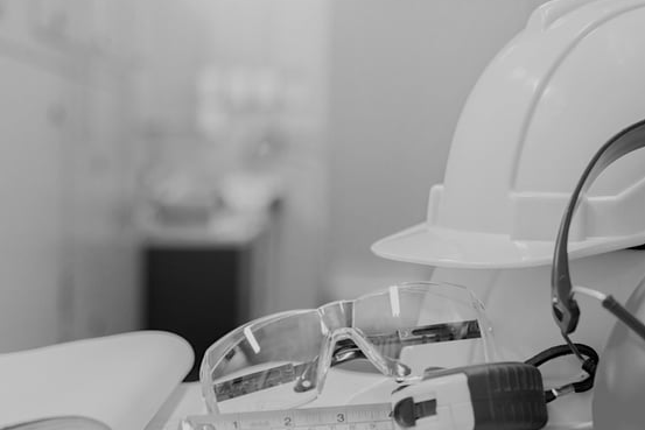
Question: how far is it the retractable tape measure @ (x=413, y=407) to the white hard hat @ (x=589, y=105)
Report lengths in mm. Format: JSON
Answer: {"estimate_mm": 205}

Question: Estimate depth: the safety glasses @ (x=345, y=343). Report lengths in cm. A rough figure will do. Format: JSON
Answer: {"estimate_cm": 73}

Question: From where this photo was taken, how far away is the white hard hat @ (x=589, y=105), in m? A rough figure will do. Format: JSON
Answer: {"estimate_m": 0.72}

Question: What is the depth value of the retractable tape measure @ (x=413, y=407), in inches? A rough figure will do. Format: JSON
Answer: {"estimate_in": 24}

